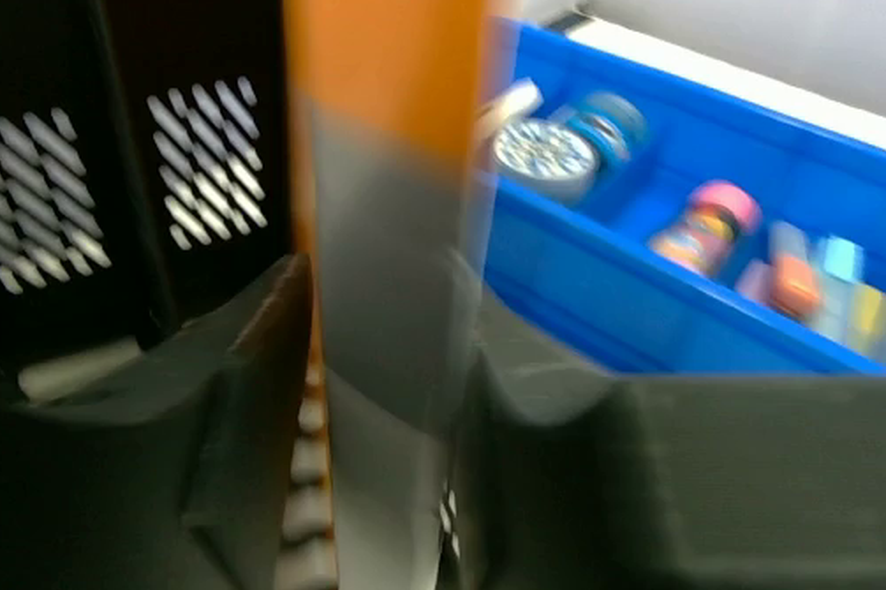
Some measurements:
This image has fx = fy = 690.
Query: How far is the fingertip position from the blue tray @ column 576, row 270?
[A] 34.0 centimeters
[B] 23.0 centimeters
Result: [B]
